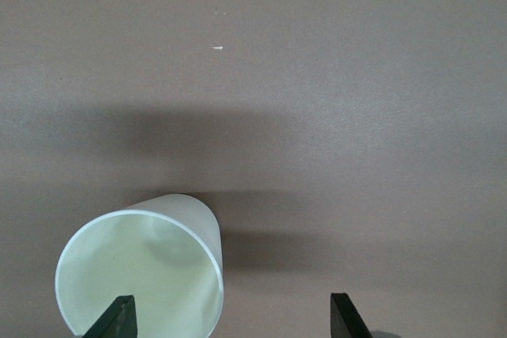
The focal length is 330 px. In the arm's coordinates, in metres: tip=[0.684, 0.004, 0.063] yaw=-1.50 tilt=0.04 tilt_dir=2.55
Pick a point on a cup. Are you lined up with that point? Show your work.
Cup: at (153, 250)
Spot straight below the gripper: (240, 252)
Error right in the image ≈ -0.060 m
Error up in the image ≈ 0.002 m
Image right, in the arm's axes = (cos(yaw), sin(yaw)) = (cos(-1.50), sin(-1.50)) = (0.071, -0.997)
Image up, in the arm's axes = (-sin(yaw), cos(yaw)) = (0.997, 0.071)
Move = error right * image right + error up * image up = -0.060 * (0.071, -0.997) + 0.002 * (0.997, 0.071) = (-0.002, 0.060) m
New position = tip + move = (0.684, 0.004) + (-0.002, 0.060) = (0.682, 0.064) m
Length of the move = sqrt((-0.002)^2 + 0.060^2) = 0.060 m
Lined up (within 0.02 m)? 0.060 >= 0.02, so no
